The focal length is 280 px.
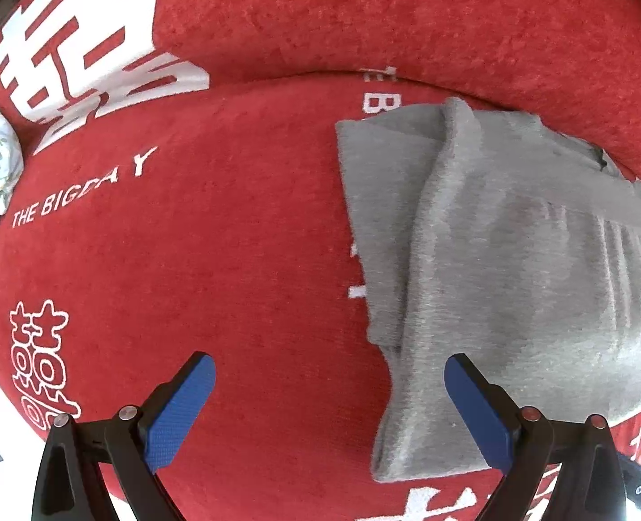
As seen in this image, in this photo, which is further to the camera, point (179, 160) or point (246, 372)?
point (179, 160)

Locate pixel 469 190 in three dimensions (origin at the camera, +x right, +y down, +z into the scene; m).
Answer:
(0.104, -0.050, 0.169)

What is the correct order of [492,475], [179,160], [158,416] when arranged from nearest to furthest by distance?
[158,416]
[492,475]
[179,160]

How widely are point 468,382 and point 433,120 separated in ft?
0.686

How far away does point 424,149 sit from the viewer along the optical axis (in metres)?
0.190

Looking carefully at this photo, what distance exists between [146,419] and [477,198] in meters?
0.212

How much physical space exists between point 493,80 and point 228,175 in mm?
256

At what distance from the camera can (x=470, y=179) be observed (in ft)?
0.566

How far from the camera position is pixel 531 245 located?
0.137 m

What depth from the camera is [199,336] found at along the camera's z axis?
18.5 cm

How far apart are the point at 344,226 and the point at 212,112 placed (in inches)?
7.15

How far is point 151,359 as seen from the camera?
0.184 metres

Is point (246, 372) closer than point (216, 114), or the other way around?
point (246, 372)

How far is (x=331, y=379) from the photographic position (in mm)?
168

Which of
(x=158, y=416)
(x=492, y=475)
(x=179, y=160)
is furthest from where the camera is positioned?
(x=179, y=160)

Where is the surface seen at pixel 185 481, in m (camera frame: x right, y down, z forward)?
(-0.121, 0.189, 0.161)

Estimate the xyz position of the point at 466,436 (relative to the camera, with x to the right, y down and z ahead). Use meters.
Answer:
(0.083, 0.100, 0.119)

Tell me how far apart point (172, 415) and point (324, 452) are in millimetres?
129

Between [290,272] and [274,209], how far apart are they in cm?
5.0

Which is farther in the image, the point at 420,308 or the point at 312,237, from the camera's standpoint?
the point at 312,237

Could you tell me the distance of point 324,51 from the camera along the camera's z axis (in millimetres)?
198

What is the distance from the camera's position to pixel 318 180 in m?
0.206

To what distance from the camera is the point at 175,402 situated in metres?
0.074
